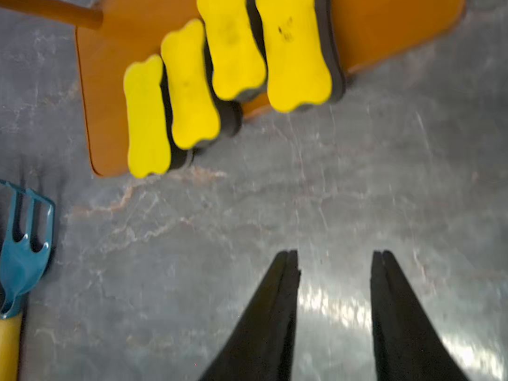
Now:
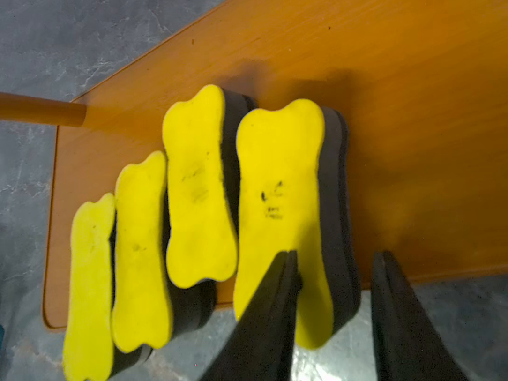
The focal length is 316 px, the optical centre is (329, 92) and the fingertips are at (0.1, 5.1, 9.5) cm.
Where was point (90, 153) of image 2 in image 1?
[113, 46]
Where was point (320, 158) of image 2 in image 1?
out of view
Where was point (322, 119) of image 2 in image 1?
out of view
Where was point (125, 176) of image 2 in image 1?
[168, 40]
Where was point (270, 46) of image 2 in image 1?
out of view
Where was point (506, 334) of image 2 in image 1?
[414, 71]
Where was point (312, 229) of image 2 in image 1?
[314, 40]
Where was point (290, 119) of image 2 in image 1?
out of view
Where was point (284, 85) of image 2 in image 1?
out of view
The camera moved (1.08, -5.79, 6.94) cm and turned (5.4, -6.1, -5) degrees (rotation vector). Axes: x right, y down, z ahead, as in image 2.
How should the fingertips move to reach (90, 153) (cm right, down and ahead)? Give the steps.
Match in image 1: (113, 46)
Lens distortion: small, but non-square pixels can throw off triangulation
Estimated depth ≈ 20.7 cm
Right of the camera ≈ -15.8 cm
Down from the camera ≈ 3.7 cm
Offset = (right, down, depth) - fingertips = (-15.8, 3.7, 20.7) - (0.1, 5.1, 9.5) = (-15.9, -1.4, 11.2) cm
Between the fingers? no
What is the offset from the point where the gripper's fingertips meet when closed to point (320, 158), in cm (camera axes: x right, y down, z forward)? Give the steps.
Match in image 1: out of view, so can't triangulate
Estimated depth ≈ 10.3 cm
Right of the camera ≈ -0.3 cm
Down from the camera ≈ 2.0 cm
Offset = (right, down, depth) - fingertips = (-0.3, 2.0, 10.3) - (0.1, 5.1, 9.5) = (-0.4, -3.1, 0.8) cm
Between the fingers? no
